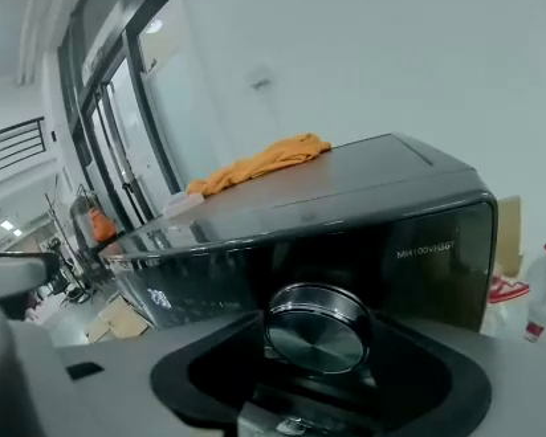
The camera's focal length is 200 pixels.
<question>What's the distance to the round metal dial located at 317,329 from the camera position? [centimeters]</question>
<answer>9.2cm</answer>
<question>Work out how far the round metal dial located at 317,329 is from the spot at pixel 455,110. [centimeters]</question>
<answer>85.8cm</answer>
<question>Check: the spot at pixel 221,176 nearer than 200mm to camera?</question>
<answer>nope</answer>
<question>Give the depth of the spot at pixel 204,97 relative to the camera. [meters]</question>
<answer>0.936m</answer>
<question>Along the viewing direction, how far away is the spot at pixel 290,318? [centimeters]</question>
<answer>9.6cm</answer>
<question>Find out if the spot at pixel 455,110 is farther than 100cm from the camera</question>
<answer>nope</answer>
